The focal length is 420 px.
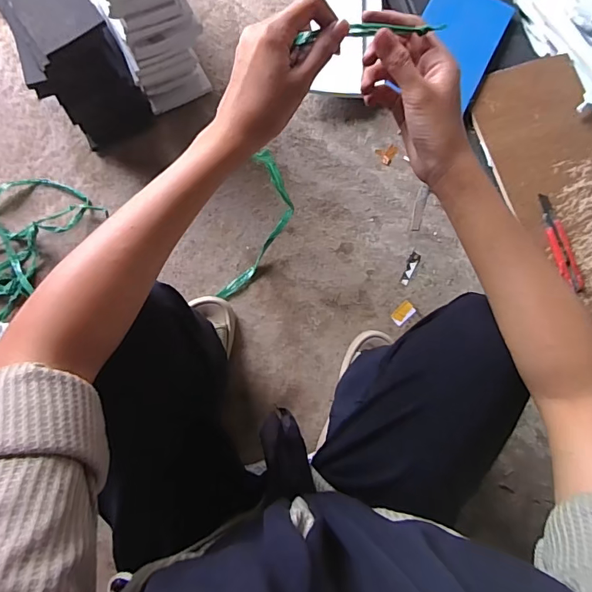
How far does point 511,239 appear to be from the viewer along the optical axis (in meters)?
0.324

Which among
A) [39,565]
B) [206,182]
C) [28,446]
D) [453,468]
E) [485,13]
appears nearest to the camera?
[39,565]

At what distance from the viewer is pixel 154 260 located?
31.0 cm

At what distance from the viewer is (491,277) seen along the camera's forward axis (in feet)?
1.123

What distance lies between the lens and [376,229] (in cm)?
80.7

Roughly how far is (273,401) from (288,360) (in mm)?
74

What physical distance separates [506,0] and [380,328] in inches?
27.50

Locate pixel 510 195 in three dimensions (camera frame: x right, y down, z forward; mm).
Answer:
(380, -178, 751)

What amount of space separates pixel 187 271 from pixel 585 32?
860 millimetres

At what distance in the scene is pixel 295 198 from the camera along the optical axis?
0.799 m

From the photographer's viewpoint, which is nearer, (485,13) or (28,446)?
(28,446)

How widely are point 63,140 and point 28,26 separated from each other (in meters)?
0.213

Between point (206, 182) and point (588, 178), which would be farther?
point (588, 178)

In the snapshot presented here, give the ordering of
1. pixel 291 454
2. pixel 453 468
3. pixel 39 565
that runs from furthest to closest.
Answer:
pixel 291 454 → pixel 453 468 → pixel 39 565

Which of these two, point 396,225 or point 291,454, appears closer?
point 291,454

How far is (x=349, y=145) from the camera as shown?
830 mm

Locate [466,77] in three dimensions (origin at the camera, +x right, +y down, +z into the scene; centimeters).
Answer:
(30.7, -39.2, 76.4)

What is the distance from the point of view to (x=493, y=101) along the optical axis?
2.544ft

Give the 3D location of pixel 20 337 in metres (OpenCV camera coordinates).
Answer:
(-0.174, 0.026, 0.268)

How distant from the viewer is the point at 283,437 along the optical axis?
1.568 feet

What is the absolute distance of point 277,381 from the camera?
0.745 metres

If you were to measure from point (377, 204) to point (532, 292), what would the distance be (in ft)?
1.712

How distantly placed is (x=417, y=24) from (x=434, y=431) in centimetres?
33.9
